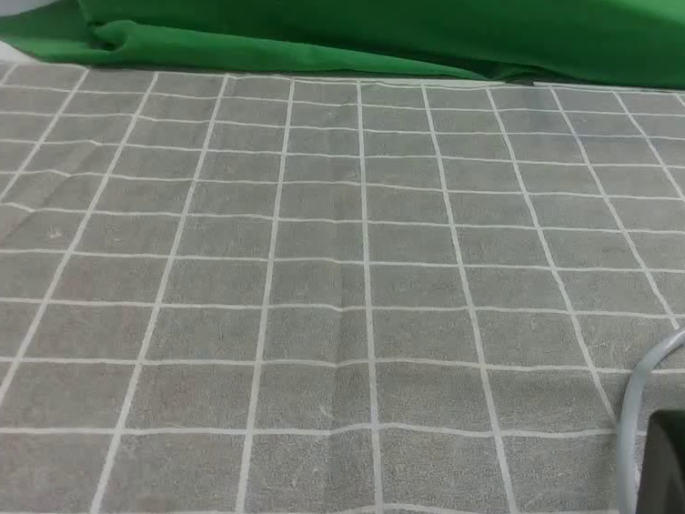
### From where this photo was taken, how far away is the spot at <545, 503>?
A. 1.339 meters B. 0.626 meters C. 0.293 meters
C

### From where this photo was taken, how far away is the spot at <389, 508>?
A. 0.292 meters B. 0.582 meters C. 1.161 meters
A

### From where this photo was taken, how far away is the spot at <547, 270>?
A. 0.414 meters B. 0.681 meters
A

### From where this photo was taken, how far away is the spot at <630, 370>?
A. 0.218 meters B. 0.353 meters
B

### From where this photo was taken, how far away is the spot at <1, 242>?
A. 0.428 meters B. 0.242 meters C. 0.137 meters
A

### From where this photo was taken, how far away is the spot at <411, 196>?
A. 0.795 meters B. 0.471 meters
B

